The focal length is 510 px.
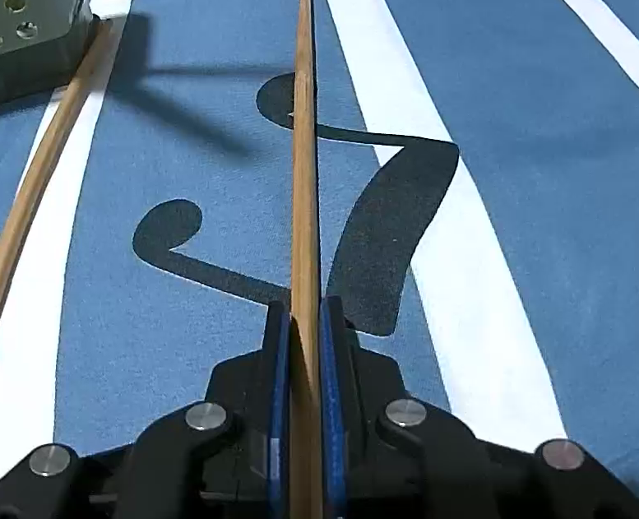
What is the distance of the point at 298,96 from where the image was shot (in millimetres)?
178

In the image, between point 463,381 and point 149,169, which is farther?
point 149,169

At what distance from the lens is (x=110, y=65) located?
201 mm

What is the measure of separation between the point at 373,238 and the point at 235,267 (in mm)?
41

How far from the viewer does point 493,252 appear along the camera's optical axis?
0.142 m

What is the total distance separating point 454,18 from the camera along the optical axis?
0.211m

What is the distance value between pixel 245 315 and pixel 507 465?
81mm

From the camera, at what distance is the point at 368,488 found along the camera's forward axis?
0.238ft

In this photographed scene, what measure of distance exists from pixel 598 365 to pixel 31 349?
0.158 m

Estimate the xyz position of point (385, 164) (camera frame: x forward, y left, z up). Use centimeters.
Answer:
(16.3, -2.2, 3.1)

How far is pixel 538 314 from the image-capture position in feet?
0.430

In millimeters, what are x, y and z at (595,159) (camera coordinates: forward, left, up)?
(161, -100, 33)

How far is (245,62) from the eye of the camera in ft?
0.645

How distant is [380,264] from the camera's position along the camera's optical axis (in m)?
0.142

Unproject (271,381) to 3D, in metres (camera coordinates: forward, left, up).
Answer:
(0.094, 0.009, -0.023)

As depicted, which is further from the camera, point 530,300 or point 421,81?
point 421,81

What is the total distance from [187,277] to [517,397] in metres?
0.096

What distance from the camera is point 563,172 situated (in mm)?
158

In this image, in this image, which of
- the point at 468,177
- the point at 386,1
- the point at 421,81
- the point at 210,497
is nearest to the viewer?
the point at 210,497

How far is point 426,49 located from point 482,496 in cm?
18.1

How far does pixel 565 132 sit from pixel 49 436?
19.4 centimetres

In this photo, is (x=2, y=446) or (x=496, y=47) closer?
(x=2, y=446)

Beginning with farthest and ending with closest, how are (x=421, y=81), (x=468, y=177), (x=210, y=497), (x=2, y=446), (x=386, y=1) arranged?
(x=386, y=1) > (x=421, y=81) > (x=468, y=177) > (x=2, y=446) > (x=210, y=497)
